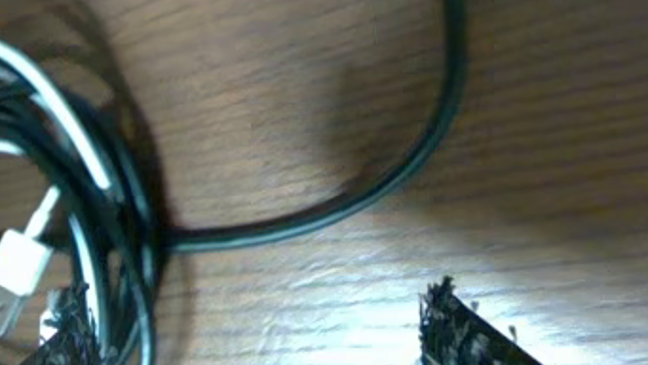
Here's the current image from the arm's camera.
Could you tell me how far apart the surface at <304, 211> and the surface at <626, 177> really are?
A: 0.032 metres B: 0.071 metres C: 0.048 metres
B
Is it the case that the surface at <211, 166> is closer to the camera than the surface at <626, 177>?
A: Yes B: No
B
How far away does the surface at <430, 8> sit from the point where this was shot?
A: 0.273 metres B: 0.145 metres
B
